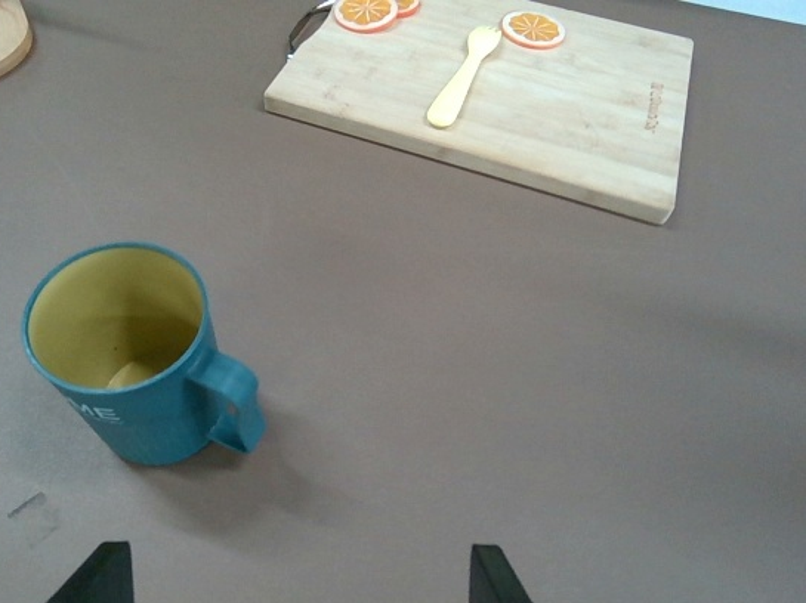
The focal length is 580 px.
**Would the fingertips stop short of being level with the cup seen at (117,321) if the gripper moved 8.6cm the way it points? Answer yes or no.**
Yes.

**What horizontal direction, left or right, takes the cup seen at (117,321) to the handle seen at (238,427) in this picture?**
Right.

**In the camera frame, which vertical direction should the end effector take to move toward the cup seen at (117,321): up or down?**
Up.

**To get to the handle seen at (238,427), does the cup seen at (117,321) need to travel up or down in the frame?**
Down.

